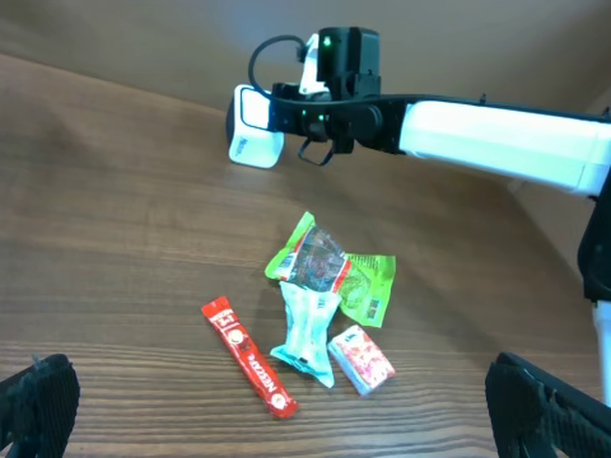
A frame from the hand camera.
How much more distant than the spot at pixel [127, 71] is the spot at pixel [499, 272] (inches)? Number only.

5

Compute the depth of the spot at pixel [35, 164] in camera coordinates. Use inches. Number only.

20

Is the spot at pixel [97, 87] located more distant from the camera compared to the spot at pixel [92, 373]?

yes

